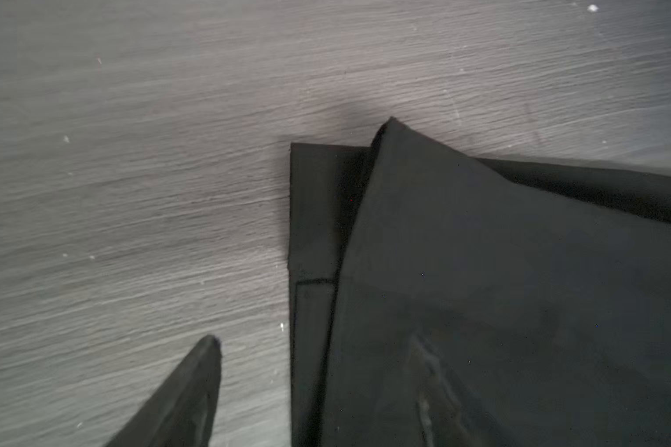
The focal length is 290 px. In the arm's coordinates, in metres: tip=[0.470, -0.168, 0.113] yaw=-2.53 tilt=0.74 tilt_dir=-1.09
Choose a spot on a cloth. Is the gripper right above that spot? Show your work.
Cloth: at (552, 271)
Where the gripper would land: (288, 316)
Offset right in the picture ≈ 0.188 m
Offset up in the picture ≈ 0.024 m
Picture right, in the arm's axes = (cos(yaw), sin(yaw)) = (cos(-2.53), sin(-2.53)) = (-0.819, -0.574)
Picture up, in the arm's axes = (-sin(yaw), cos(yaw)) = (0.574, -0.819)
Move = offset right × picture right + offset up × picture up = 0.188 × (-0.819, -0.574) + 0.024 × (0.574, -0.819) = (-0.140, -0.128) m
New position = tip + move = (0.470, -0.168) + (-0.140, -0.128) = (0.330, -0.296) m
Length of the move = √((-0.140)² + (-0.128)²) = 0.190 m
Lined up (within 0.02 m)? 0.190 ≥ 0.02, so no
